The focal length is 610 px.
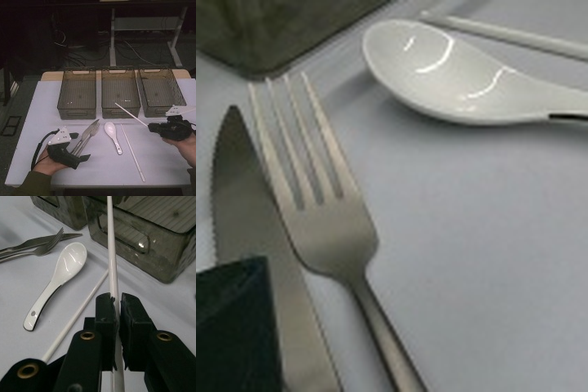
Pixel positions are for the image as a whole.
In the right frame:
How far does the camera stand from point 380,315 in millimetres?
160

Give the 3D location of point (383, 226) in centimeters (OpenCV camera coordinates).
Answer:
(-0.2, 0.9, 18.5)

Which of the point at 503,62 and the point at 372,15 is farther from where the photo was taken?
the point at 372,15

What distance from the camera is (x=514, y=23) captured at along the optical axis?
26.2cm

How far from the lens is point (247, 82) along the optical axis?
0.779 ft

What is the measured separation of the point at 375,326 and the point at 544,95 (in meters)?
0.104

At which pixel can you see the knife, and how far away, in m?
(300, 329), 0.158 m

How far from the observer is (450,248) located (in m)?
0.177

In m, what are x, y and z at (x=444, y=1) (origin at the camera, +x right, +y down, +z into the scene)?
(0.025, -0.086, 0.275)

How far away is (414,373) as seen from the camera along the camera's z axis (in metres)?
0.147

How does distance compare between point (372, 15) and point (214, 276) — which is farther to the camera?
point (372, 15)

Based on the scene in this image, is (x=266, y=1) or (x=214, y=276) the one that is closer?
(x=214, y=276)

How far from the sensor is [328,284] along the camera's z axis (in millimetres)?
171

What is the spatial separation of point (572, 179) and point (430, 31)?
0.251 ft

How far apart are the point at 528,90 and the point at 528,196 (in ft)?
0.149

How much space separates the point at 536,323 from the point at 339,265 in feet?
0.187

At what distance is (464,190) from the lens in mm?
194

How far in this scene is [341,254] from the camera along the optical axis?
0.177m
